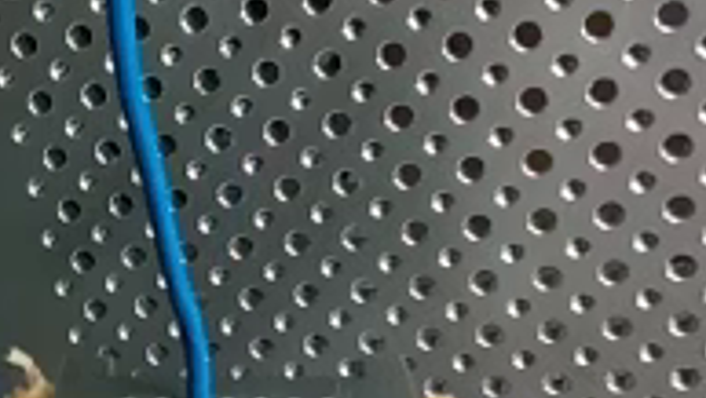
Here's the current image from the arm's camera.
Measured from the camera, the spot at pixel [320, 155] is 0.367 m away.
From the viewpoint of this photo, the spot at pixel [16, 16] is 0.358 m away.
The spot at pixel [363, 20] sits 0.345 m from the camera.
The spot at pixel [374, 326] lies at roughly 0.384 m from the camera.
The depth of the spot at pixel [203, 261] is 0.383 m.
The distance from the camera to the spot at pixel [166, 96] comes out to 0.362 m.
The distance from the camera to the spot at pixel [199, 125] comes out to 0.364 m.
